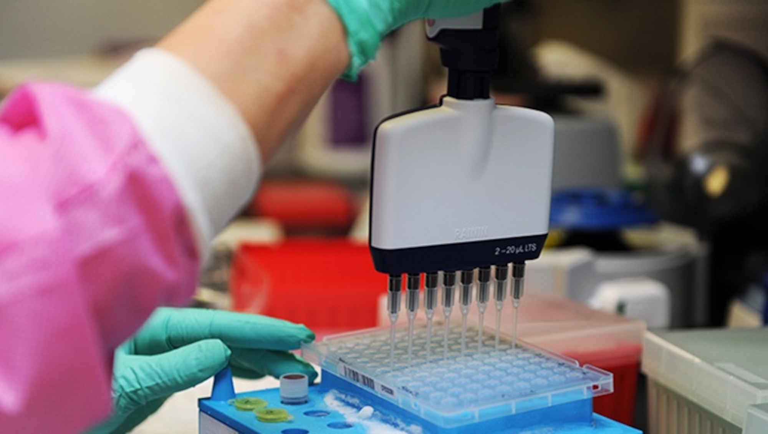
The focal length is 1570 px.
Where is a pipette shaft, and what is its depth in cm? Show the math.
Pixel: (393, 310)
Edge pixels: (391, 364), (394, 274)
Size in the image = sqrt((394 - 391)**2 + (364 - 274)**2) = 90 px
True size ~ 4.7 cm
Depth = focal length * true size / size in the image = 1570 * 4.7 / 90 = 82.0 cm
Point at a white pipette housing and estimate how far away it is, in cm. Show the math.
Pixel: (461, 169)
Edge pixels: (443, 271), (491, 8)
Size in the image = sqrt((491 - 443)**2 + (271 - 8)**2) = 267 px
True size ~ 13.5 cm
Depth = focal length * true size / size in the image = 1570 * 13.5 / 267 = 79.4 cm
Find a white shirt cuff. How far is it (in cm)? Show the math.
Pixel: (189, 136)
Edge pixels: (136, 53), (236, 211)
Size in the image = sqrt((236 - 136)**2 + (211 - 53)**2) = 187 px
True size ~ 7.9 cm
Depth = focal length * true size / size in the image = 1570 * 7.9 / 187 = 66.3 cm
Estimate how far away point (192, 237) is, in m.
0.658
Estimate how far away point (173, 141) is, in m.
0.651
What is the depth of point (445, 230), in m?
0.789
